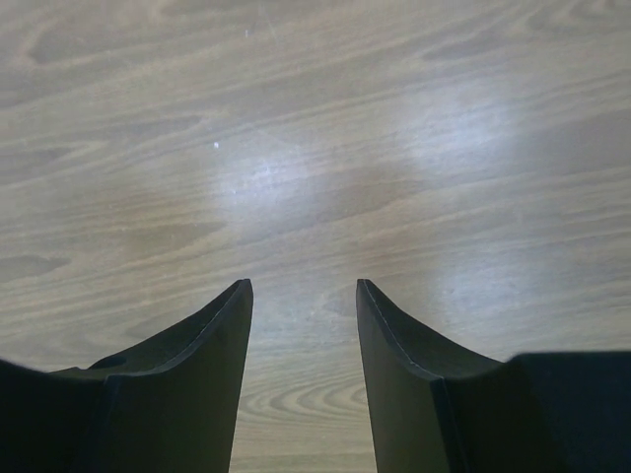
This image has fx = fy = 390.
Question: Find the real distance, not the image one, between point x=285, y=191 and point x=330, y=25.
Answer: 0.106m

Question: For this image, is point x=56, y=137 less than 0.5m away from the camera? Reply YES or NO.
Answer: YES

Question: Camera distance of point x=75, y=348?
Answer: 0.308m

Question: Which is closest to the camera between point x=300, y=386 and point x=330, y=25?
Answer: Point x=330, y=25

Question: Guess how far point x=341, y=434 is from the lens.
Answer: 0.277m

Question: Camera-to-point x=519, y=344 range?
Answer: 0.244m

